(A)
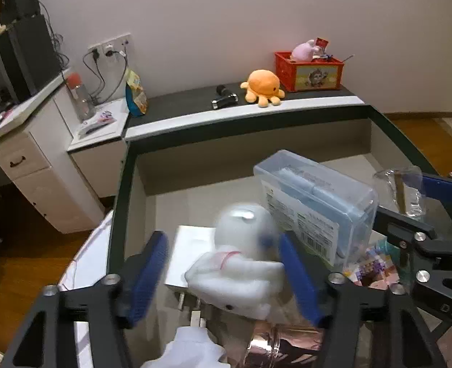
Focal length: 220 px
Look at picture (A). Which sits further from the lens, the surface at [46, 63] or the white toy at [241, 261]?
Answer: The surface at [46, 63].
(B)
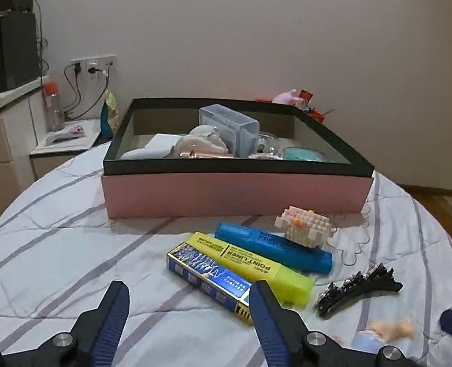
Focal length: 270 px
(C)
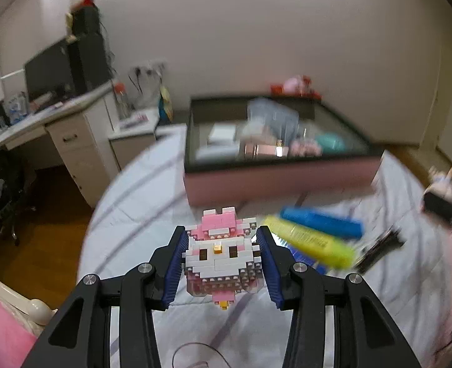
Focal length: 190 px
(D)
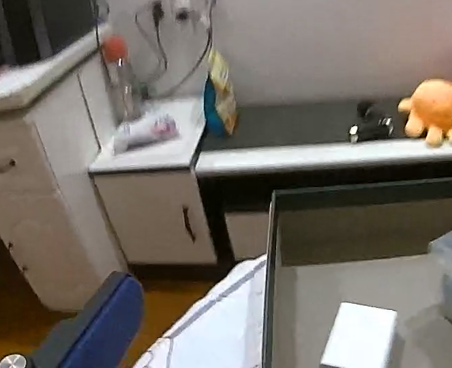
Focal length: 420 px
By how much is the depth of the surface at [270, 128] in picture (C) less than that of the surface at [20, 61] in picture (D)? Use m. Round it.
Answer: 0.72 meters.
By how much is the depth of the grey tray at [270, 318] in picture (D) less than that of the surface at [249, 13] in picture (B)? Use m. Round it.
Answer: 0.96 meters.
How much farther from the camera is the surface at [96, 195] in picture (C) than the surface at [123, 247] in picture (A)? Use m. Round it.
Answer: 0.91 meters.
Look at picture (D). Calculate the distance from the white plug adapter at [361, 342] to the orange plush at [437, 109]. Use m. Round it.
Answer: 0.90 meters.
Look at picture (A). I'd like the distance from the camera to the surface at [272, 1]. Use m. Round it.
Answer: 0.83 meters.
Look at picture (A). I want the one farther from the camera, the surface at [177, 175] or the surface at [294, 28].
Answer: The surface at [294, 28].
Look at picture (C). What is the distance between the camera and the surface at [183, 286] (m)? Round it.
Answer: 0.15 meters.
